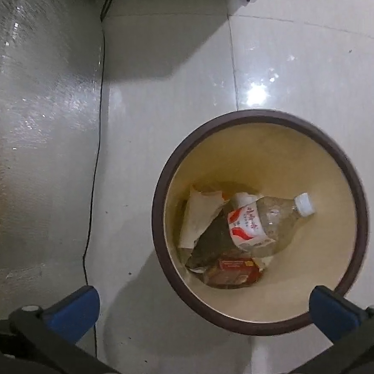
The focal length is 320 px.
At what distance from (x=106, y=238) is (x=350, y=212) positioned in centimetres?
40.9

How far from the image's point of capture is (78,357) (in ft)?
0.221

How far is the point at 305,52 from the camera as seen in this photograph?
2.172 feet

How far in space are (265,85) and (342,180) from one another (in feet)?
1.171

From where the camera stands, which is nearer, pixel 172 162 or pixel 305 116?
pixel 172 162

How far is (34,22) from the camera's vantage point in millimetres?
273

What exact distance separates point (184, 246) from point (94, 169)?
216mm

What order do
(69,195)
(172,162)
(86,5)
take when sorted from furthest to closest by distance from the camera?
(86,5)
(69,195)
(172,162)

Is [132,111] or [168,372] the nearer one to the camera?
[168,372]

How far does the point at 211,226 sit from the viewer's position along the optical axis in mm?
471

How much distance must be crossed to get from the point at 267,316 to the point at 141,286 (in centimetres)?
27.4

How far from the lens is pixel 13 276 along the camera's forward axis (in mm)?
253

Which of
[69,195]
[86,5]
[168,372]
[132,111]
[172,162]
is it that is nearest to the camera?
[172,162]

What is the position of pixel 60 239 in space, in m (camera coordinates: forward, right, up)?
(0.390, -0.167, -0.066)

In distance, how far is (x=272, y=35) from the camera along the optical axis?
0.666 meters

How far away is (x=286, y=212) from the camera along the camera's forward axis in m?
0.433

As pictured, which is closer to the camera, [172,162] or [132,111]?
[172,162]

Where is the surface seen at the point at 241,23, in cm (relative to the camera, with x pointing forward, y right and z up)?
(66.8, 12.2, 38.5)

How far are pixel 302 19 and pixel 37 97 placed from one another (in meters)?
0.671

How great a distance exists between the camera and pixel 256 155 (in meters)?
0.419

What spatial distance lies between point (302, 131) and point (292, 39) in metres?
0.448

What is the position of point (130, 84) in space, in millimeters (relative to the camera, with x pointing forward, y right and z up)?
(620, -117, 210)

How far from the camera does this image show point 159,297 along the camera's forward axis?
21.36 inches
